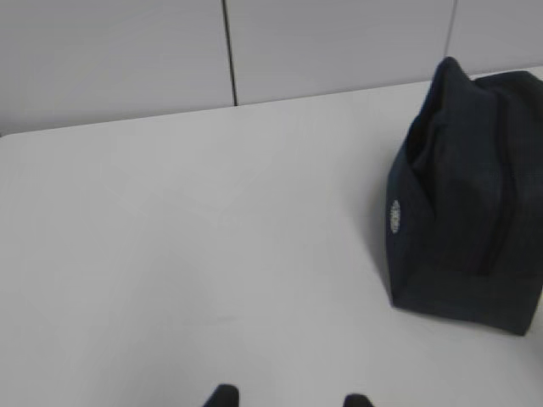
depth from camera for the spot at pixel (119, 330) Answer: The depth is 39.9 centimeters.
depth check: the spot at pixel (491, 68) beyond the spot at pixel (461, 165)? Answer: Yes
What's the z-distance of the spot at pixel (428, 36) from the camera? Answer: I'd say 71.0 centimeters.
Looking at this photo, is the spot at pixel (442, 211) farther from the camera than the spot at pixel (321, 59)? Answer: No
